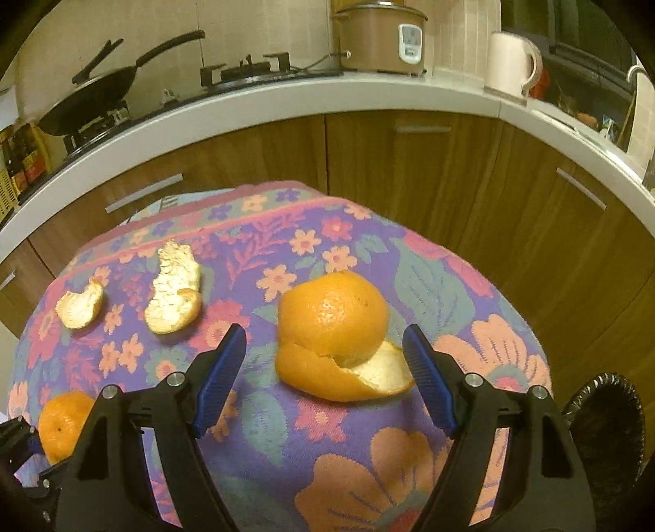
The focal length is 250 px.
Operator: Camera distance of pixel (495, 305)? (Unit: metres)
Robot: 0.156 metres
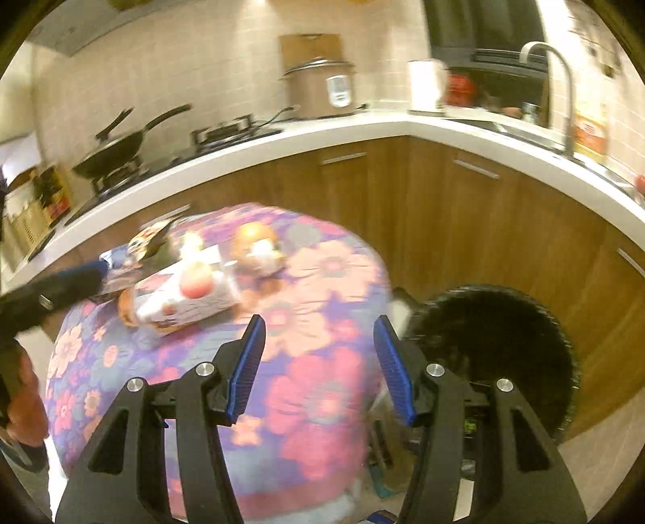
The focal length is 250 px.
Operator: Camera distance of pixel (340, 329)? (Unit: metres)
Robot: 0.236 metres
